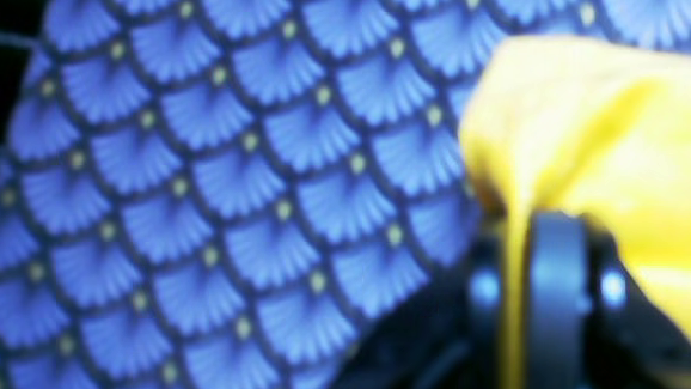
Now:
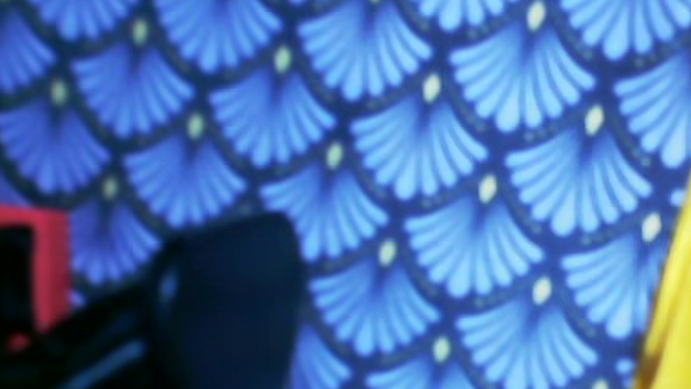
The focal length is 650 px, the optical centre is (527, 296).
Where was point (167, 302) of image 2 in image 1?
moved
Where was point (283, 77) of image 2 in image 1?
out of view
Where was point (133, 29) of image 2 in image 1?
out of view
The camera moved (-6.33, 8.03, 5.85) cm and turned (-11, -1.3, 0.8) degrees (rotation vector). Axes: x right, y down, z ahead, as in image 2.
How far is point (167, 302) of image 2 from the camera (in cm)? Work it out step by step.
Same point in image 1: it moved, so can't triangulate
Depth by eye: about 7.1 cm
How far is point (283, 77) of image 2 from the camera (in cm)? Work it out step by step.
Same point in image 1: out of view, so can't triangulate
Depth by eye: about 15.7 cm
